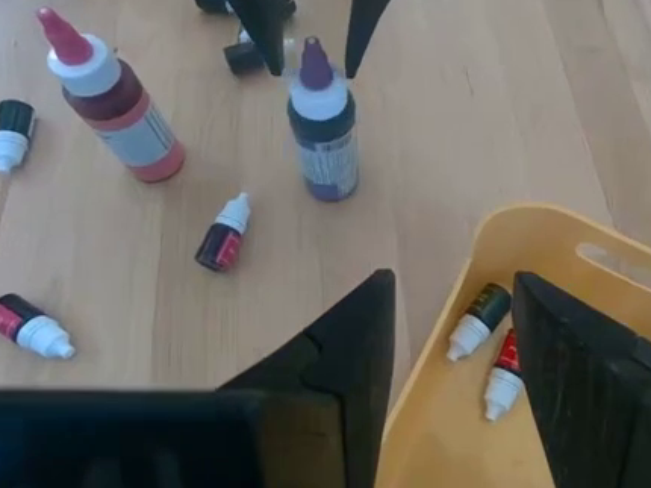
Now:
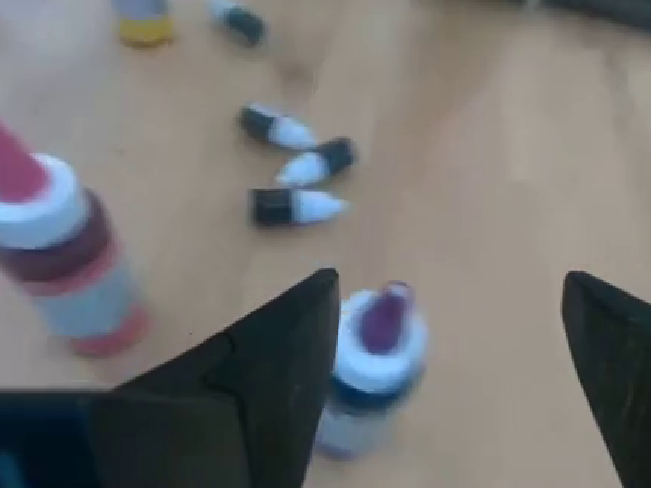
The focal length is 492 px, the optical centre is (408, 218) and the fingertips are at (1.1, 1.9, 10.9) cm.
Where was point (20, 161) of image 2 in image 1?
[71, 35]
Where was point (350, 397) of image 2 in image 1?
[311, 131]
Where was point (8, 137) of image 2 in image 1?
[60, 19]
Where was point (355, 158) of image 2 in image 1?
[295, 6]
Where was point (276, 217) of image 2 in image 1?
[244, 64]
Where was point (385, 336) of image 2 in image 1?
[320, 76]
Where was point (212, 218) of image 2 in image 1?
[201, 79]
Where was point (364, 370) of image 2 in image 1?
[312, 103]
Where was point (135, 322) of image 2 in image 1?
[175, 156]
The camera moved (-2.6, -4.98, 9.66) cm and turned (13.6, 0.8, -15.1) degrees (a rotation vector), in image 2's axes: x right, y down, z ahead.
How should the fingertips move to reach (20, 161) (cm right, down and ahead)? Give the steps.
In image 1: (71, 35)
Lens distortion: small
With the camera's turn undone = (71, 35) rotated by (-13.6, -0.8, 15.1) degrees = (127, 82)
Disparity in x = 127 - 20 = 107 px
Pixels from centre = 127 - 408 = -281 px
Depth = (focal length × move right - pixels from centre × move ahead) / disparity = (492 × (-2.6) - (-281) × 9.66) / 107 = (-1279.2 - (-2714.46)) / 107 = 1435.26 / 107 = 13.4 cm
Right of the camera = (x - centre x) × depth / focal length = (20 - 408) × 13.4 / 492 = -10.6 cm
Down from the camera = (y - centre y) × depth / focal length = (161 - 218) × 13.4 / 492 = -1.6 cm
From the fingertips = (right, down, depth) - fingertips = (-10.6, -1.6, 13.4) - (1.1, 1.9, 10.9) = (-11.7, -3.5, 2.5) cm
Between the fingers? no
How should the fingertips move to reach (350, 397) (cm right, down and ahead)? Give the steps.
In image 1: (311, 131)
Lens distortion: small
With the camera's turn undone = (311, 131) rotated by (-13.6, -0.8, 15.1) degrees = (316, 225)
Disparity in y = 225 - 397 = -172 px
Pixels from centre = 225 - 218 = 7 px
Depth = (focal length × move down - pixels from centre × move ahead) / disparity = (492 × (-4.98) - 7 × 9.66) / (-172) = (-2450.16 - 67.62) / (-172) = -2517.78 / (-172) = 14.6 cm
Right of the camera = (x - centre x) × depth / focal length = (350 - 408) × 14.6 / 492 = -1.7 cm
Down from the camera = (y - centre y) × depth / focal length = (397 - 218) × 14.6 / 492 = 5.3 cm
From the fingertips = (right, down, depth) - fingertips = (-1.7, 5.3, 14.6) - (1.1, 1.9, 10.9) = (-2.8, 3.4, 3.7) cm
Between the fingers? no
